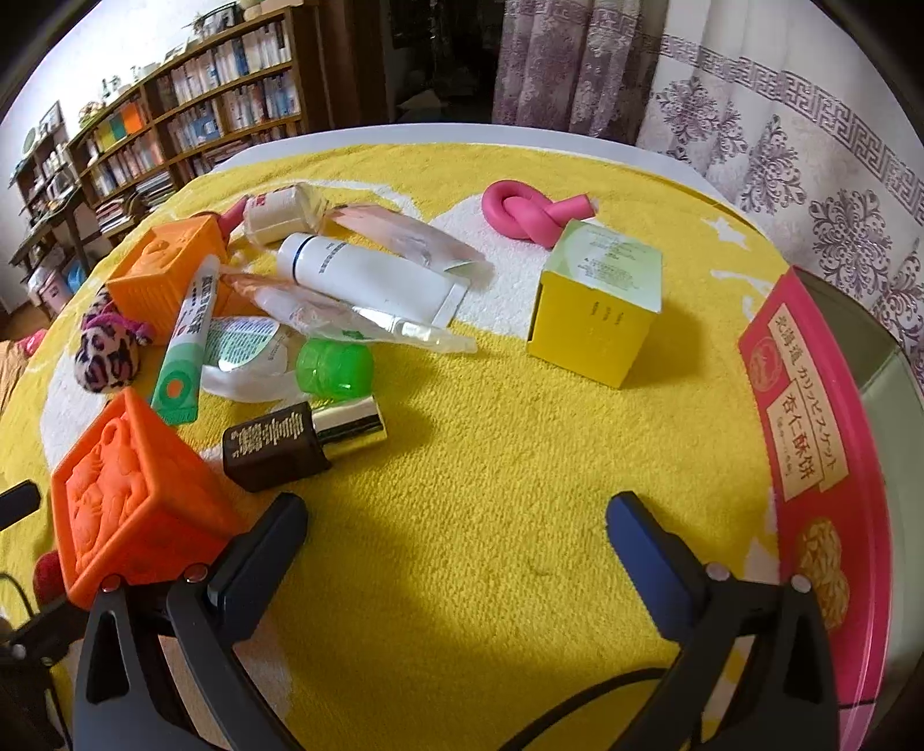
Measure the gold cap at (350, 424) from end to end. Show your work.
Real size ~ 2.2 cm
Edge pixels: (317, 437), (380, 414)
Size in the image = sqrt((380 - 317)**2 + (437 - 414)**2) = 67 px
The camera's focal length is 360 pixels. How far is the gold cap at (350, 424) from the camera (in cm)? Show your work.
Distance from the camera = focal length * real size / size in the image = 360 * 2.2 / 67 = 11.8 cm
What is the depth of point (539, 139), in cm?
35.9
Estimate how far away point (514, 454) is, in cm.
12.1
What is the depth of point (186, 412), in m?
0.104
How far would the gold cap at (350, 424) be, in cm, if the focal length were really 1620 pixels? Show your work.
Distance from the camera = focal length * real size / size in the image = 1620 * 2.2 / 67 = 53.2 cm
